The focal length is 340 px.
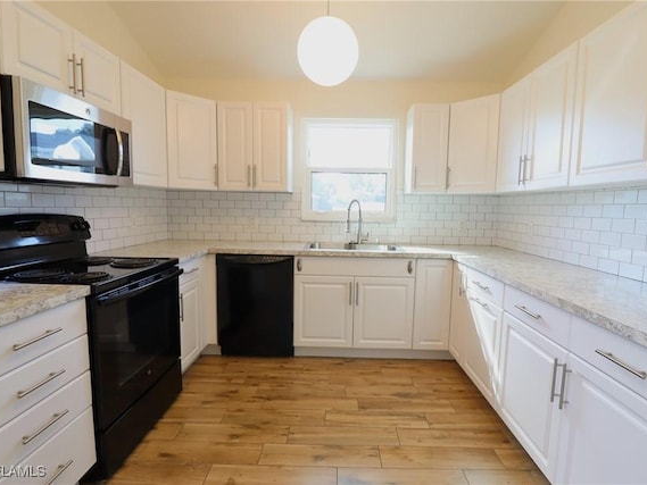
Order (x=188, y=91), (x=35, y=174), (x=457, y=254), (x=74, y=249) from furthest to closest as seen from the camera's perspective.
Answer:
(x=188, y=91)
(x=457, y=254)
(x=74, y=249)
(x=35, y=174)

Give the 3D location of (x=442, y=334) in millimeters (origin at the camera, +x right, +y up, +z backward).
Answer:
(979, -753, -2789)

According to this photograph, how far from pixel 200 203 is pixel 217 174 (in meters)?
0.51

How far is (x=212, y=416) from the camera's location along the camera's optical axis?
2.10 m

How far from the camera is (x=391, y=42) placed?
286 centimetres

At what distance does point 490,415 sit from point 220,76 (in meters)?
3.54

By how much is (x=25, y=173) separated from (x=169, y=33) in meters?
2.03

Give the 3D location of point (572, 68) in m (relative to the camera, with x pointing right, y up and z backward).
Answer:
(1.34, 0.93, -1.81)

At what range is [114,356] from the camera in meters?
1.63

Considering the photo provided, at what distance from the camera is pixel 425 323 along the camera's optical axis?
2790mm

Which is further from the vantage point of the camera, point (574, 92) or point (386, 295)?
point (386, 295)

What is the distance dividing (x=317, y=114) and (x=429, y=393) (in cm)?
259

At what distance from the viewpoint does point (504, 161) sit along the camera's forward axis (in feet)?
8.61

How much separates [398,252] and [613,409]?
1.70m

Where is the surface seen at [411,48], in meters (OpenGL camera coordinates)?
(0.75, 1.65, -2.91)

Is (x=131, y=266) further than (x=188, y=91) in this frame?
No

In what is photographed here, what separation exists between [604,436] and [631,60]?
4.93 feet

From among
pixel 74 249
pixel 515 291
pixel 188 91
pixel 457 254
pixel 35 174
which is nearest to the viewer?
pixel 35 174

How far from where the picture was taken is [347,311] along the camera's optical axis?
2822 millimetres

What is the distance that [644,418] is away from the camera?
1.02 meters

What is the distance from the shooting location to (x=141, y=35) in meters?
2.89

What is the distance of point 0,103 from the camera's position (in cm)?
139
